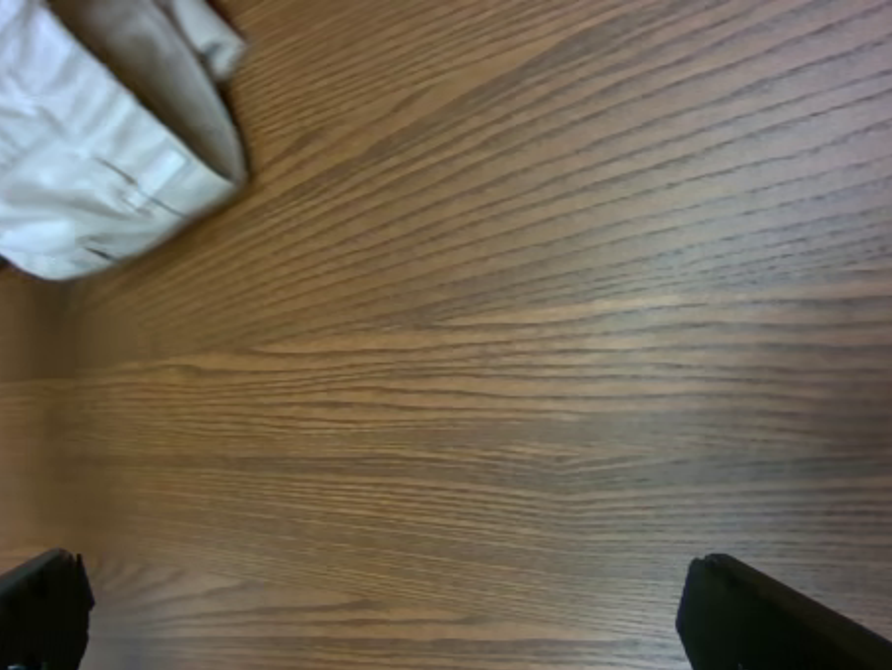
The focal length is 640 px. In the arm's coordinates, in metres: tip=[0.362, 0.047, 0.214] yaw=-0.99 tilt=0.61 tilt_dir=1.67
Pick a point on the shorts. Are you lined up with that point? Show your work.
Shorts: pixel (38, 129)
Where the gripper would land if lowered straight down: (655, 363)
Gap right in the image ≈ -0.302 m
Gap up in the image ≈ 0.113 m
Image right, in the arm's axes = (cos(yaw), sin(yaw)) = (cos(-0.99), sin(-0.99)) = (0.549, -0.836)
Image up, in the arm's axes = (-sin(yaw), cos(yaw)) = (0.836, 0.549)
Move = gap right * image right + gap up * image up = -0.302 * (0.549, -0.836) + 0.113 * (0.836, 0.549) = (-0.071, 0.315) m
Target = tip + move = (0.362, 0.047) + (-0.071, 0.315) = (0.291, 0.362) m
Distance to move = sqrt((-0.071)^2 + 0.315^2) = 0.323 m
Lined up (within 0.02 m)? 0.323 >= 0.02, so no
